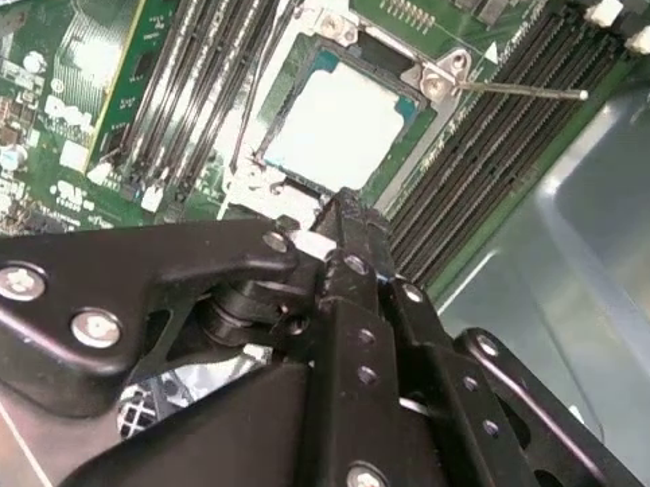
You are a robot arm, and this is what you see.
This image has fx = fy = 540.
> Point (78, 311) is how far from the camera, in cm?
About 6.9 cm.
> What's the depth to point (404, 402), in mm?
About 93 mm.
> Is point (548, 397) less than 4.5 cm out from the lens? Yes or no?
No.
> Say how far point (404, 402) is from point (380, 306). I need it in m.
About 0.034 m.
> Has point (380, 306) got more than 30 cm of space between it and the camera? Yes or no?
No.
